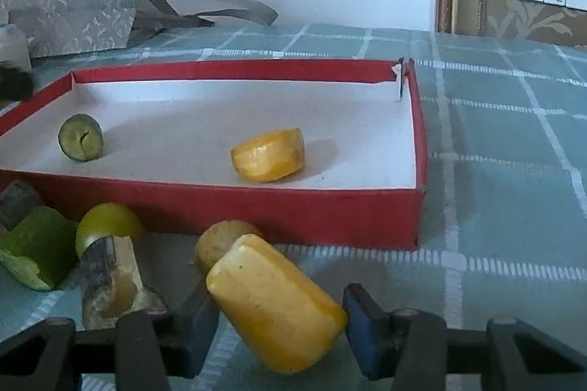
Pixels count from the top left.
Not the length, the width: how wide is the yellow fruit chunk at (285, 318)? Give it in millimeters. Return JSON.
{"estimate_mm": 26}
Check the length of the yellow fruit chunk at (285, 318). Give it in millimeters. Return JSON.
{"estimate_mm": 41}
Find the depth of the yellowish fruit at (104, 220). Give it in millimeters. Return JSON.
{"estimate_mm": 196}
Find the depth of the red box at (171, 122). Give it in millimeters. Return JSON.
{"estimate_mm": 353}
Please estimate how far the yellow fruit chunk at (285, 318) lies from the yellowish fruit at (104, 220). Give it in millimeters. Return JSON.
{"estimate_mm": 112}
